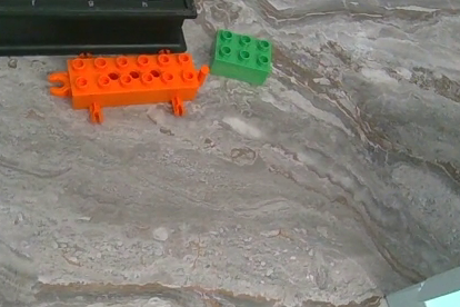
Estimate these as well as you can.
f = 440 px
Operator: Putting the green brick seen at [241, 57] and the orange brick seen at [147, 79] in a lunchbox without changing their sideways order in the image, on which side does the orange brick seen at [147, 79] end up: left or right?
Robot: Left.
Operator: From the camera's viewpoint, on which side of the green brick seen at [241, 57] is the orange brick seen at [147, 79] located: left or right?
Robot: Left.
